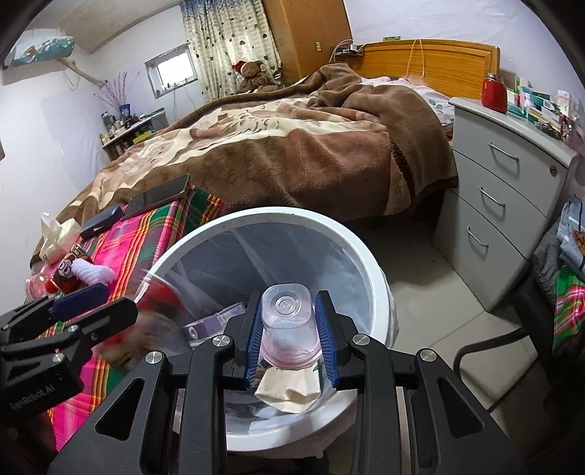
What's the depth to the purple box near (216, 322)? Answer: Roughly 22.9 cm from the viewpoint.
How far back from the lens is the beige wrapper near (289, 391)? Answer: Its depth is about 18.7 cm.
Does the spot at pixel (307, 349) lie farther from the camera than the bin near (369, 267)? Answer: no
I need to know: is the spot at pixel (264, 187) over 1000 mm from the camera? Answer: no
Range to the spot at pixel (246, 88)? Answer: The depth is 198.7 cm.
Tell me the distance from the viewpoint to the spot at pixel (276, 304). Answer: The depth is 11.7 cm.
